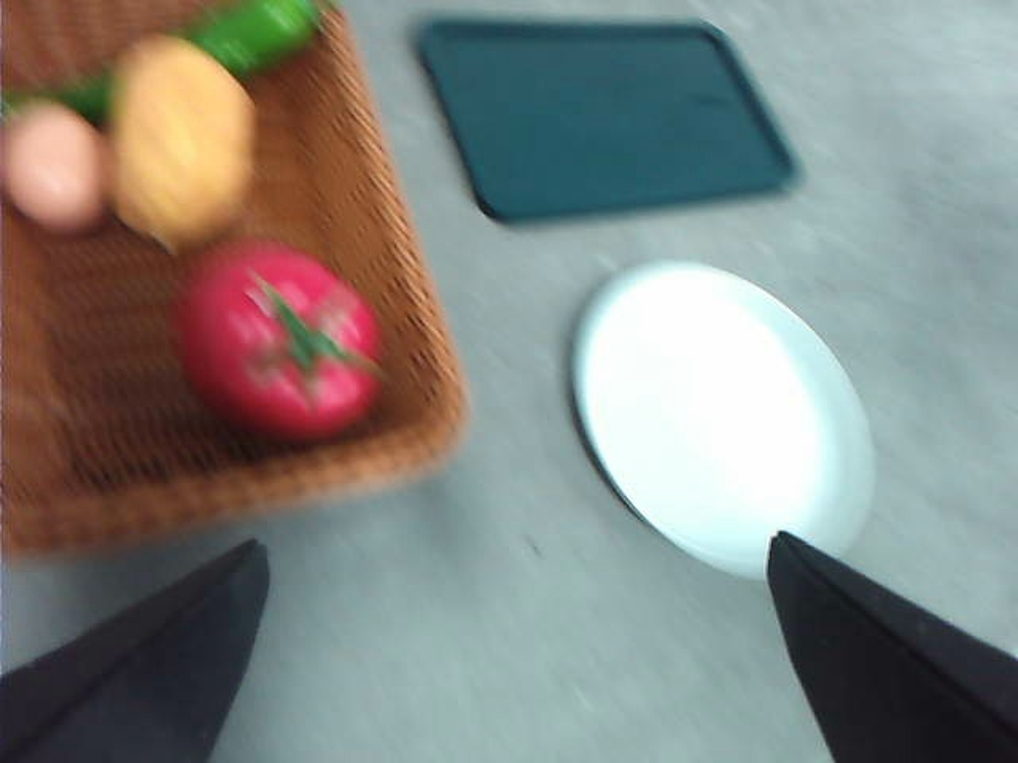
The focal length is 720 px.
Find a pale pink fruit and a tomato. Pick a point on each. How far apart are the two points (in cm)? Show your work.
Pale pink fruit: pixel (53, 166), depth ≈ 32.2 cm
Tomato: pixel (279, 340), depth ≈ 28.9 cm
Difference in the image plane ≈ 13.7 cm
Depth difference = 32.2 - 28.9 = 3.3 cm
Total distance = √(difference in the image plane² + depth difference²) = √(13.7² + 3.3²) = 14.1 cm
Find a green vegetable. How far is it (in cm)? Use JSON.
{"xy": [253, 34], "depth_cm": 37.2}
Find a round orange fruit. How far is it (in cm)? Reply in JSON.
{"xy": [182, 140], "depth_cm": 31.9}
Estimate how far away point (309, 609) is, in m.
0.325
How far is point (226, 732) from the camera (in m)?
0.297
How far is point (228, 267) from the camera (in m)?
0.296
